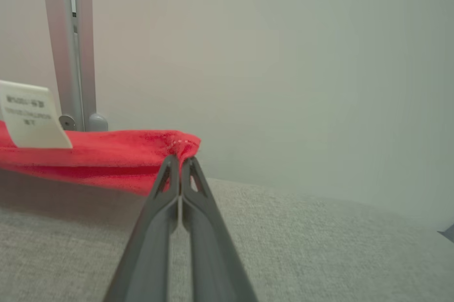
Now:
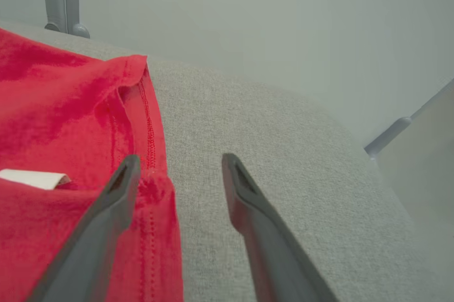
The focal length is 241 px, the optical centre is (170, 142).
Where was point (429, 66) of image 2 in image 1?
out of view
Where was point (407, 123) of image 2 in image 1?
out of view
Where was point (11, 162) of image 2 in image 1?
out of view
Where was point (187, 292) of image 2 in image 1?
out of view
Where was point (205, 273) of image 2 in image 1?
out of view
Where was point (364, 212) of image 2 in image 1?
out of view
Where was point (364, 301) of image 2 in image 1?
out of view
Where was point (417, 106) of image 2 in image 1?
out of view
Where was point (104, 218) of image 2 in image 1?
on the gripper
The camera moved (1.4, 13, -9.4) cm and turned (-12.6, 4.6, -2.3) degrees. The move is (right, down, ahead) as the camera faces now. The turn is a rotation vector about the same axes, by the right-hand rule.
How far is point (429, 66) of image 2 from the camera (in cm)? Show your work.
In image 1: out of view, so can't triangulate
Depth ≈ 58.1 cm
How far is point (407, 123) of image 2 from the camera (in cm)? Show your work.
In image 1: out of view, so can't triangulate
Depth ≈ 69.3 cm
